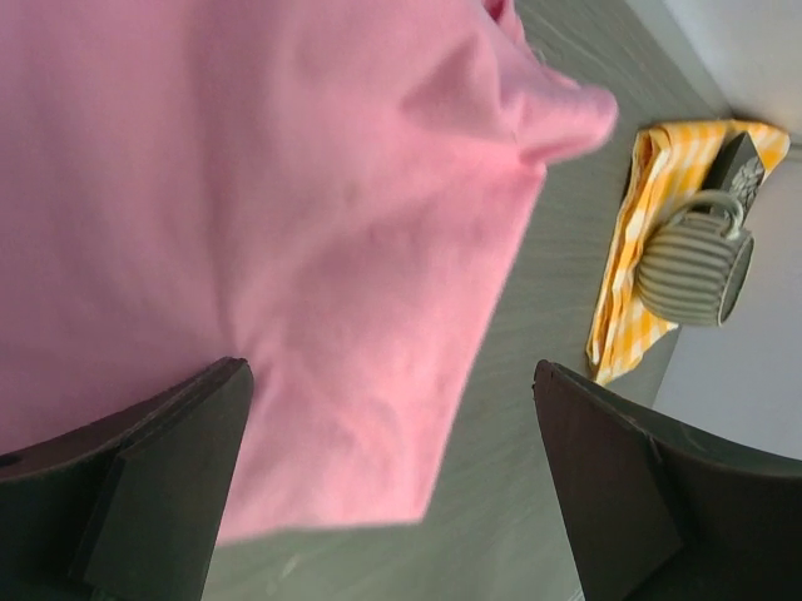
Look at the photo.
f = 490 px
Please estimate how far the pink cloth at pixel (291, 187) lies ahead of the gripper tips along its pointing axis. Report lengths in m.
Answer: 0.033 metres
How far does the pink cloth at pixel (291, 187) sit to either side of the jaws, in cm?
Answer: left: 2.8 centimetres
